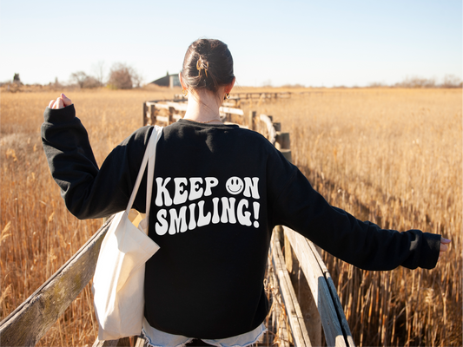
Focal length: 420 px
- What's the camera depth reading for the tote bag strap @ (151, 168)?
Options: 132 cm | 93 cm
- 132 cm
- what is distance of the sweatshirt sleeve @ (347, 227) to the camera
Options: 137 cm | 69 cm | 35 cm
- 137 cm
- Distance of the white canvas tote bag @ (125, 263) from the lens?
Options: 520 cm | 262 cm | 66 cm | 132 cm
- 132 cm
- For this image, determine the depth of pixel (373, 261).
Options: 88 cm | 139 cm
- 139 cm
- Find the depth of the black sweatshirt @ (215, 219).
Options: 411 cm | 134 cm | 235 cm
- 134 cm
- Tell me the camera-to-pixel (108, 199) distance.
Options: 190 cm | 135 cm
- 135 cm
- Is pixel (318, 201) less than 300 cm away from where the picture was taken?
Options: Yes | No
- Yes
